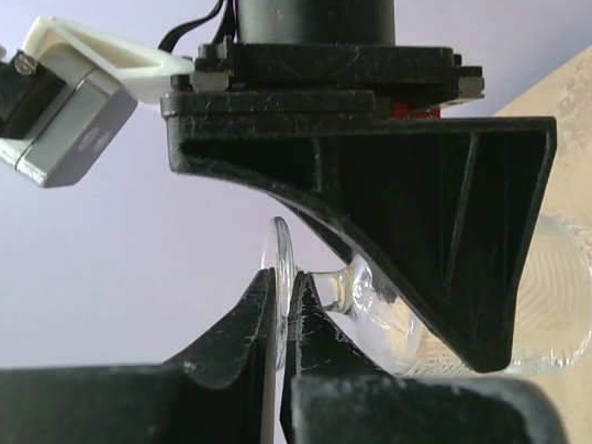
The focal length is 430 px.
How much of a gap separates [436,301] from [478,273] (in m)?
0.016

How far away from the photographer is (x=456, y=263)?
125 millimetres

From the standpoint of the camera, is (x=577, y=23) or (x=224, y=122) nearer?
(x=224, y=122)

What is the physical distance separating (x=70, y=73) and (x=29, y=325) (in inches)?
21.26

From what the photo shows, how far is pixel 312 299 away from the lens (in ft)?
0.375

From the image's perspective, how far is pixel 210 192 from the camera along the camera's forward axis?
2.363 feet

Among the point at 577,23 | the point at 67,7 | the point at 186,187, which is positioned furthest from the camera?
the point at 186,187

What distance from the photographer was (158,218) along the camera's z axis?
67.5cm

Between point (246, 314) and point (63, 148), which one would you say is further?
point (63, 148)

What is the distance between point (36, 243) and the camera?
591mm

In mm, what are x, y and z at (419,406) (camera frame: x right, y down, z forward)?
(9, 13, 31)

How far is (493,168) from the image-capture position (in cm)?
12.2

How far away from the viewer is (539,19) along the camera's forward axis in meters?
0.479

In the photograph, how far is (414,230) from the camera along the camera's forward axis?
0.121 meters

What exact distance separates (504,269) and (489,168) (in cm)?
3.2

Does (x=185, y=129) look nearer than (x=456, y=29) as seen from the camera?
Yes

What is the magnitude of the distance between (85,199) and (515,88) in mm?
635

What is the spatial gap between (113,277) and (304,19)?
580mm

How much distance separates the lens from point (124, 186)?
2.195 feet

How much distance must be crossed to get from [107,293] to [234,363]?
0.596 metres

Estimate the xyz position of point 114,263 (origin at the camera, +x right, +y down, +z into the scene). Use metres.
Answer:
(-0.262, 0.059, 0.628)

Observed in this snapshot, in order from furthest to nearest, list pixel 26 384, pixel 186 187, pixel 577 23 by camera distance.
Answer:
pixel 186 187
pixel 577 23
pixel 26 384

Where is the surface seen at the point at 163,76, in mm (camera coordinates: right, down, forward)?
(-39, -43, 126)
